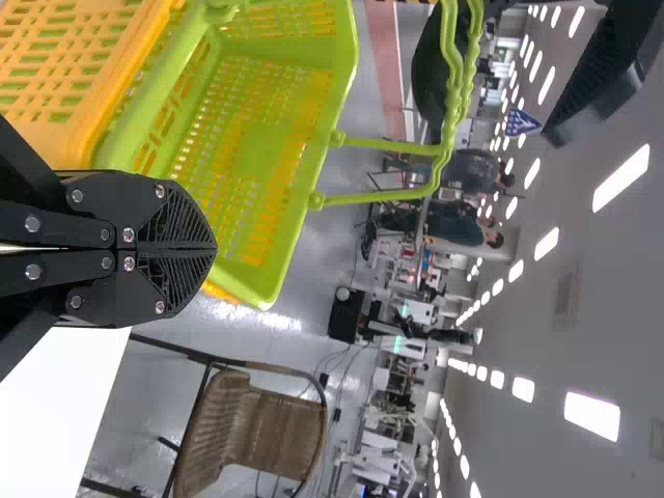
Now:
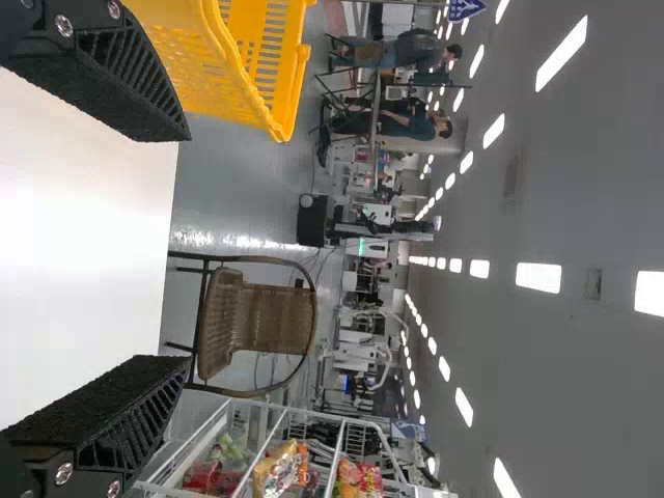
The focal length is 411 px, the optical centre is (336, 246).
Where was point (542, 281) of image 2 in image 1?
[596, 422]
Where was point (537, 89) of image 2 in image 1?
[594, 210]
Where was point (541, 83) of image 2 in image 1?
[598, 204]
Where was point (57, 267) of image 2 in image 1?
out of view
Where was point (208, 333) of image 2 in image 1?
[194, 445]
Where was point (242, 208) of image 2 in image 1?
hidden
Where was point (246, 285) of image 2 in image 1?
[252, 389]
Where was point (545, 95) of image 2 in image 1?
[602, 217]
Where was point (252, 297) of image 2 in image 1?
[257, 403]
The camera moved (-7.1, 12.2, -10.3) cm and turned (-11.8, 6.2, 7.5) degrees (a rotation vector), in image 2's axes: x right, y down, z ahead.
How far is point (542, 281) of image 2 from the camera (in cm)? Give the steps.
Same point in image 1: (596, 422)
Lens distortion: small
With the camera's turn undone = (596, 422) rotated by (11.8, -6.2, -7.5) degrees = (539, 294)
Disparity in y = 294 - 281 = 13 px
Pixels from centre = 294 - 246 = 48 px
Depth = (focal length · move down - pixels from centre · move ahead) / disparity = (411 · 12.2 - 48 · (-10.3)) / 13 = (5014.2 - (-494.4)) / 13 = 5508.6 / 13 = 423.7 cm
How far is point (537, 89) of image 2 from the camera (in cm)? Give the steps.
Same point in image 1: (594, 210)
Lens distortion: small
With the camera's turn undone = (594, 210) rotated by (11.8, -6.2, -7.5) degrees = (534, 96)
Disparity in y = 96 - 89 = 7 px, too small to triangulate
Estimated depth ≈ 485.0 cm
